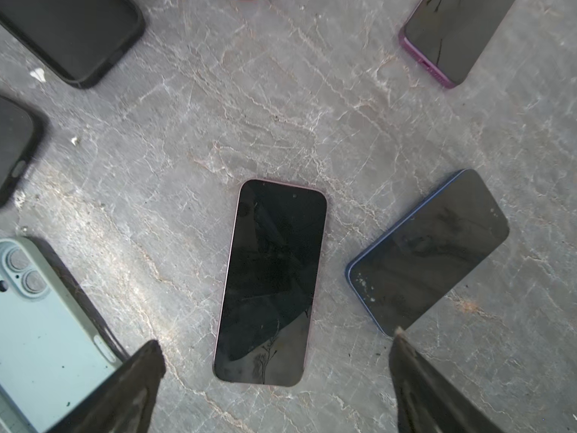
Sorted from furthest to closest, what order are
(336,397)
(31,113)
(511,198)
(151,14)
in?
(511,198) > (336,397) > (151,14) > (31,113)

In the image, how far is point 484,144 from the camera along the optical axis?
0.246m

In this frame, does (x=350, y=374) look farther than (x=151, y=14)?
Yes

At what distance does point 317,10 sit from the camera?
212 millimetres

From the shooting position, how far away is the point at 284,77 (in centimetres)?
20.7

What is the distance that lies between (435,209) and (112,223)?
0.852 ft

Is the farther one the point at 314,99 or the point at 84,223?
the point at 314,99

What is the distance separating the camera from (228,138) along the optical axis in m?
0.198

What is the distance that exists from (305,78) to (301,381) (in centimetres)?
23.3

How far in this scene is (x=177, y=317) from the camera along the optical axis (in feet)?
0.628

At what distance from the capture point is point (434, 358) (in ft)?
0.776

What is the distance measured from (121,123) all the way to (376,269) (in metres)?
0.227

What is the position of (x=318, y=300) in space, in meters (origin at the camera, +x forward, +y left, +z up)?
(0.215, -0.025, -0.065)

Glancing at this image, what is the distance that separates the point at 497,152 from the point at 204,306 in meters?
0.293

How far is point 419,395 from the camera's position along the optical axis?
0.080 metres

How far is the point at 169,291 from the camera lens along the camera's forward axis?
19.0 centimetres

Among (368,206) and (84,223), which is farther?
(368,206)

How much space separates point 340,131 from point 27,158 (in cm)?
23.5

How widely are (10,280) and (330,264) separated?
0.763ft

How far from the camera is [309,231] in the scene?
20.2cm

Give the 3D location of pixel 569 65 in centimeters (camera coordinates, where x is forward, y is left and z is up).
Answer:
(26.7, -28.0, 14.2)

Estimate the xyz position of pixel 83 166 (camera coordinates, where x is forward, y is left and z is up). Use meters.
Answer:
(0.177, 0.151, 0.035)

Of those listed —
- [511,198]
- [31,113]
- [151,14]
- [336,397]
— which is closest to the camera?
[31,113]
